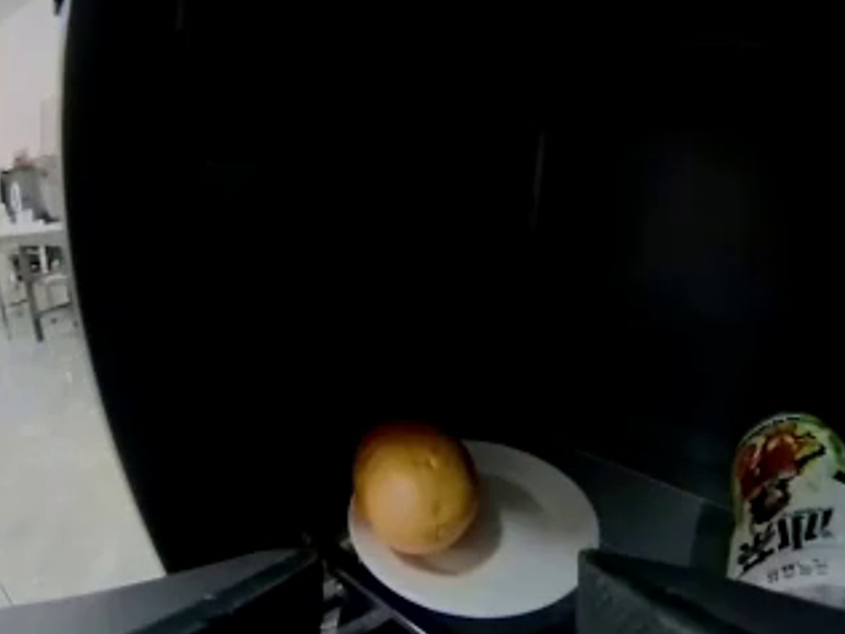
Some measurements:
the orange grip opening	2.6 inches.
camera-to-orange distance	7.5 inches.
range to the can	5.8 inches.
